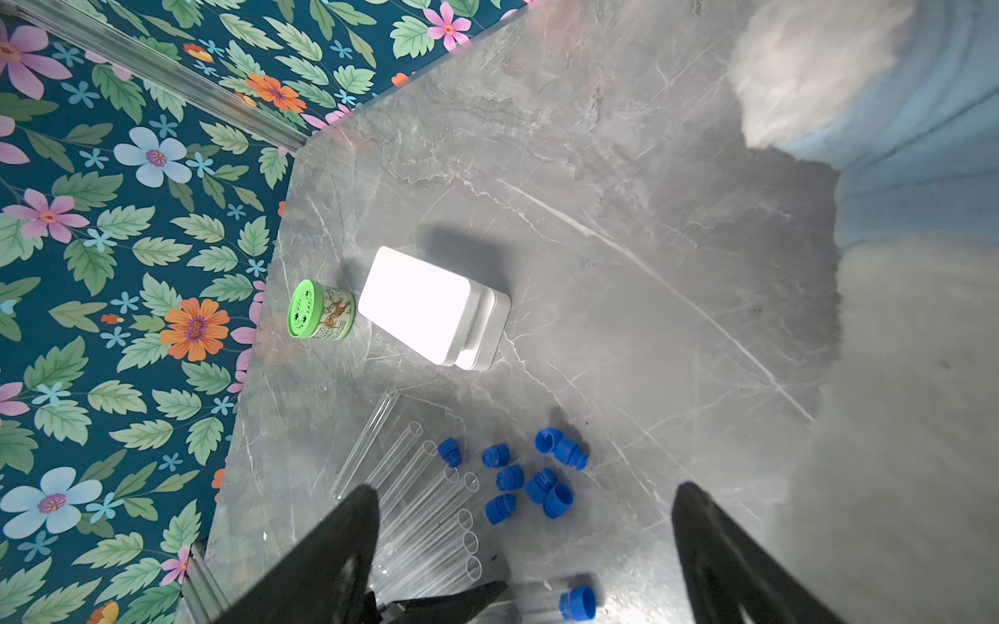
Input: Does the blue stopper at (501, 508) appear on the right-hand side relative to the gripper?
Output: nope
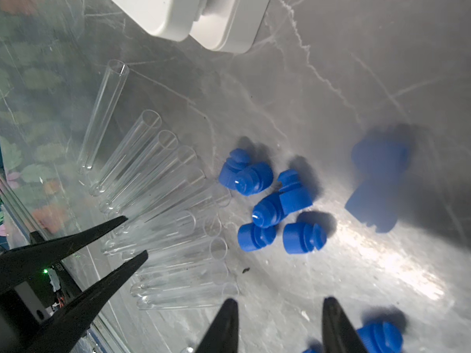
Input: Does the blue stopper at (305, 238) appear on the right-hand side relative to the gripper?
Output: yep
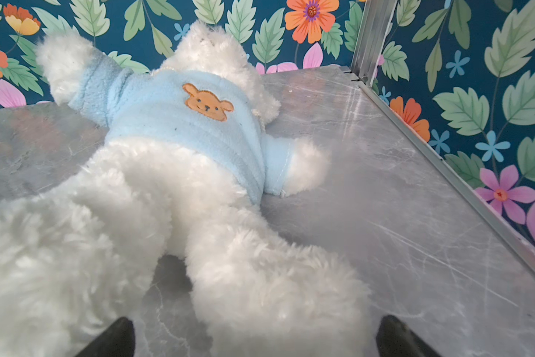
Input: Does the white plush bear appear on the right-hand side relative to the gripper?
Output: nope
